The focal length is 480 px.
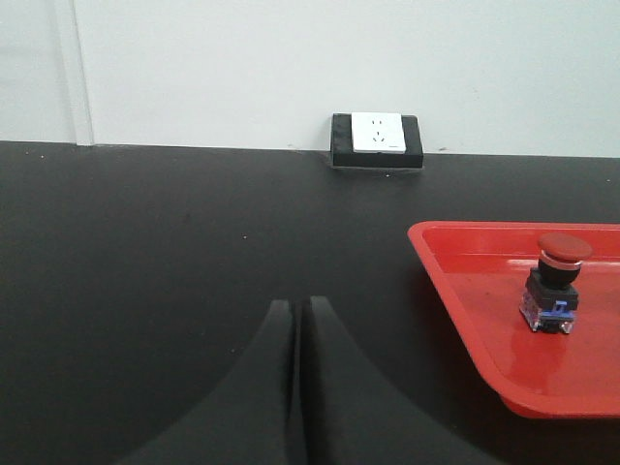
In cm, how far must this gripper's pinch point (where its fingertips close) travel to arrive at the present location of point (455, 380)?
26.1

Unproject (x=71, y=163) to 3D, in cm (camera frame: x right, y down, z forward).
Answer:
(-35.7, -7.5, 74.7)

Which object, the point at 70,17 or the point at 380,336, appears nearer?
the point at 380,336

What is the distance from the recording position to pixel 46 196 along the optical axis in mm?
625

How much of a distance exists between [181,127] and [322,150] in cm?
25.1

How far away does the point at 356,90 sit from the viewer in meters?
0.816

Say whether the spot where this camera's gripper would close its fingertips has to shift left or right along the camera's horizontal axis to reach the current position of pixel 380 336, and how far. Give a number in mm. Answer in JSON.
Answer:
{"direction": "right", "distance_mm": 63}

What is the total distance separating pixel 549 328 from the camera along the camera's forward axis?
0.385 metres

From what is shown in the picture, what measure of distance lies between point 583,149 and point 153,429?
85.9cm

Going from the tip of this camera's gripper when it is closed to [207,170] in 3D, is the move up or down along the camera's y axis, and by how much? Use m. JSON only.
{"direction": "up", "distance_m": 0.093}

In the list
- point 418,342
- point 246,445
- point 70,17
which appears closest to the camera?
point 246,445

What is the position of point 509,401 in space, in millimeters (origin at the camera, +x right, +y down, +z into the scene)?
(123, 112, 284)

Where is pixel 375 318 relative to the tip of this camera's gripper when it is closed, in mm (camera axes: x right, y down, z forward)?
(63, 60, 284)

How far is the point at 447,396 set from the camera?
325 mm

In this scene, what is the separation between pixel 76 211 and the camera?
586 millimetres

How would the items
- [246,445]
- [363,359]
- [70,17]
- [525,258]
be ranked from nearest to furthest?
1. [246,445]
2. [363,359]
3. [525,258]
4. [70,17]

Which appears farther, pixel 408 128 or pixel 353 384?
pixel 408 128

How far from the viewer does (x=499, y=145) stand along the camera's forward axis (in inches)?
33.80

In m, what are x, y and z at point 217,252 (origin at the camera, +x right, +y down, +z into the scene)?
(-0.087, 0.043, 0.501)

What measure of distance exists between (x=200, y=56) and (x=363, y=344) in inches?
23.31

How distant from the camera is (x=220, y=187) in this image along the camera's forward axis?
26.56 inches

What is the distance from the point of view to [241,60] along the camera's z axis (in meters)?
0.793

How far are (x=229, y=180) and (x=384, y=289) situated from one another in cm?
33.6

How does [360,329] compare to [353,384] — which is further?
[360,329]

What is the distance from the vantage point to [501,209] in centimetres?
63.2

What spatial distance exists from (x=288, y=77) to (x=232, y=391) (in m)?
0.774

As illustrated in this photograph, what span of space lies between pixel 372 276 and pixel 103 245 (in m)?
0.284
